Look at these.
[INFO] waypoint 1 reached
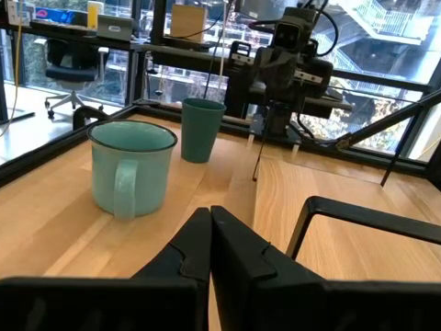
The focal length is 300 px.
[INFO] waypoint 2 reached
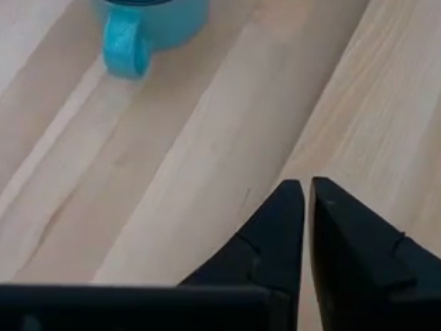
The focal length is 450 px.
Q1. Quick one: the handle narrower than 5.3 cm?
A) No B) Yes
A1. B

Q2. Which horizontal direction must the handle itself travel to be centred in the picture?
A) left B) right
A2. B

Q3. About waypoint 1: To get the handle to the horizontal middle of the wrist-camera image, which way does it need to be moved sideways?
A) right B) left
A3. A

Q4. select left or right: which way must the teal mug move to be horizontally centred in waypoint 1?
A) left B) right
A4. B

